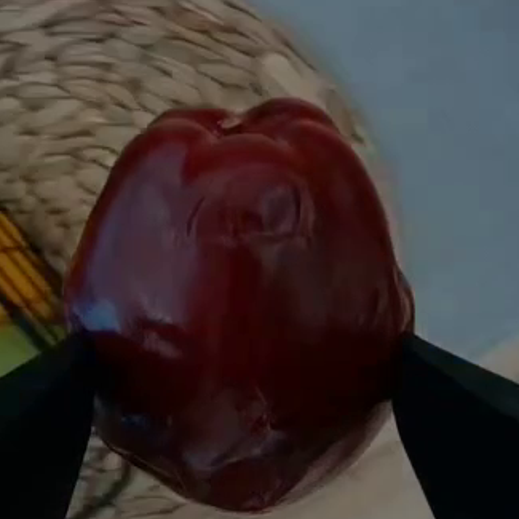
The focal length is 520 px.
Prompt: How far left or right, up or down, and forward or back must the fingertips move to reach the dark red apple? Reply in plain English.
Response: 0 centimetres left, 2 centimetres up and 2 centimetres back in the gripper frame.

